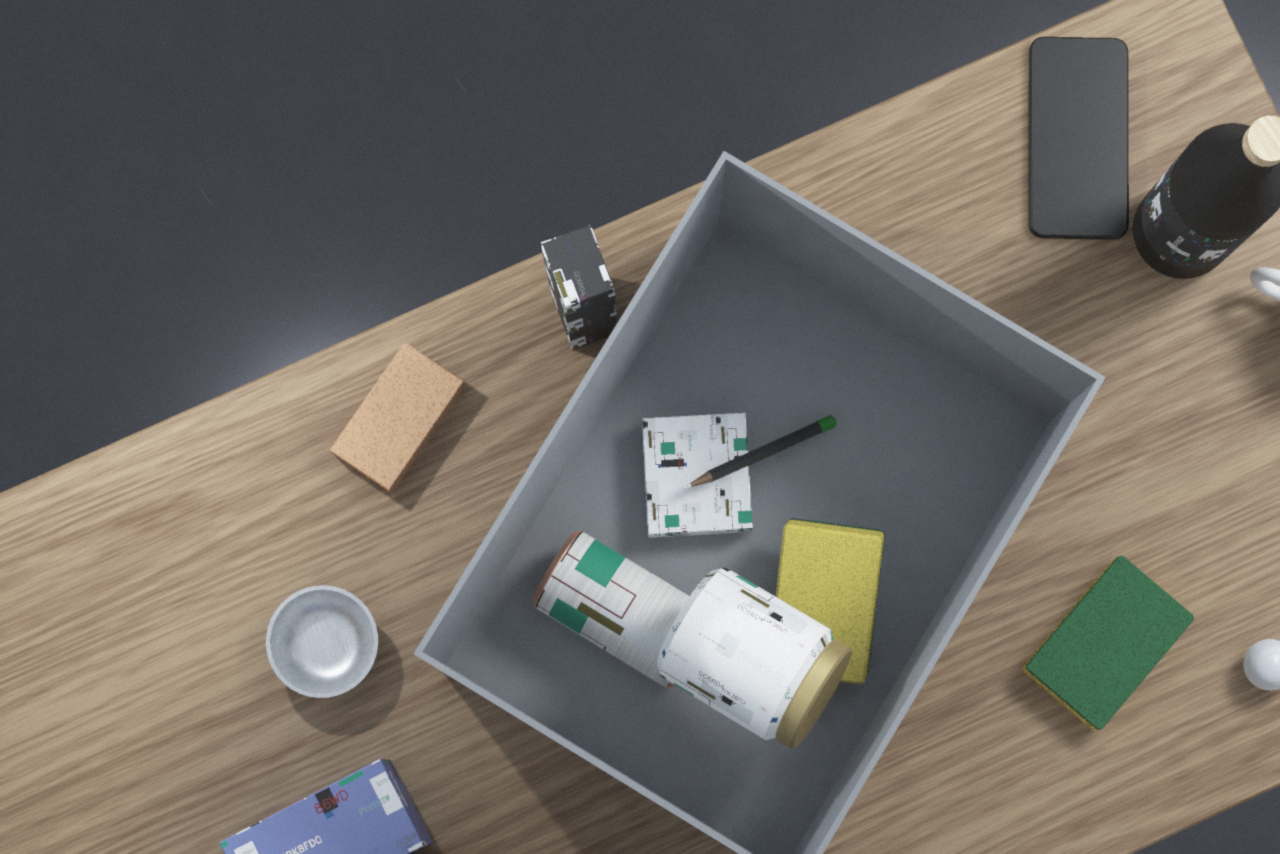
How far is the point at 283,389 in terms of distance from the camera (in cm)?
208.1

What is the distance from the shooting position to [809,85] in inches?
113.97

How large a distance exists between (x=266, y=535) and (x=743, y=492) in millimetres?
359

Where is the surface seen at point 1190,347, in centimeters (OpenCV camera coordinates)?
(41.5, -6.0, 208.2)

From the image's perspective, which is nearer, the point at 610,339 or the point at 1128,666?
the point at 610,339

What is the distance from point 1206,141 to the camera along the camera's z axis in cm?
189.4

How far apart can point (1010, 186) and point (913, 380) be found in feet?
0.55

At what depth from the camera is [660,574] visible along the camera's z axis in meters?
2.06

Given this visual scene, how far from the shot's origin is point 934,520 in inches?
81.23

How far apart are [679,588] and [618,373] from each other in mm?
169

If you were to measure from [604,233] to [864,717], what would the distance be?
41.4 cm

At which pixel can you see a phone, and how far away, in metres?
(1078, 138), 2.094 metres

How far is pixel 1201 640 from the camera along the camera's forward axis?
2054mm

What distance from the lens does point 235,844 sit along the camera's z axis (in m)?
1.96

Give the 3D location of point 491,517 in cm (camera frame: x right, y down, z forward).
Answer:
(-11.1, 6.8, 206.8)

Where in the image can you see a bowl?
(322, 641)

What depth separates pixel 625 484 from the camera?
206.8 centimetres

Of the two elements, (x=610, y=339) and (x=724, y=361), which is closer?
(x=610, y=339)

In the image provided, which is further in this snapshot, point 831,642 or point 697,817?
point 697,817
